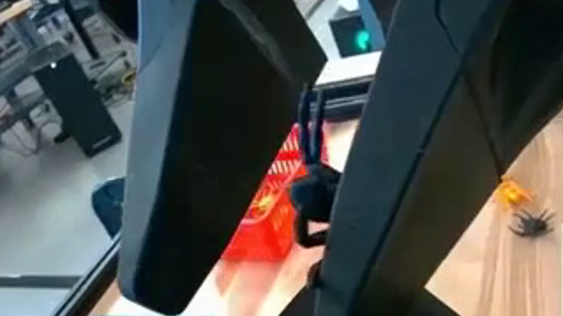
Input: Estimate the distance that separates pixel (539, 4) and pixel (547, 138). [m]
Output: 0.457 m.
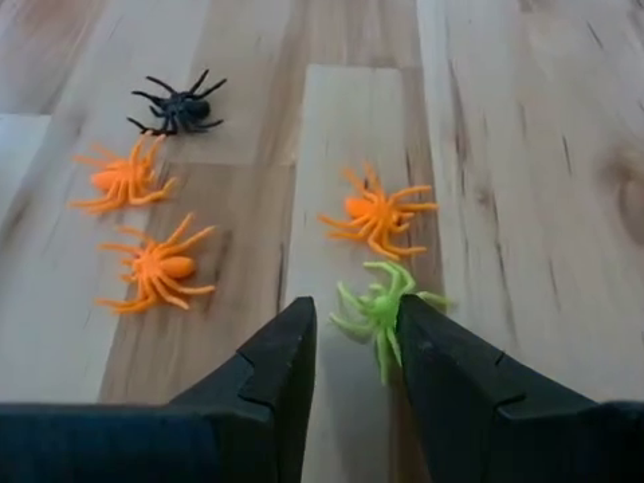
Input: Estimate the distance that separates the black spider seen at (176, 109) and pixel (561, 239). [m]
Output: 0.132 m.
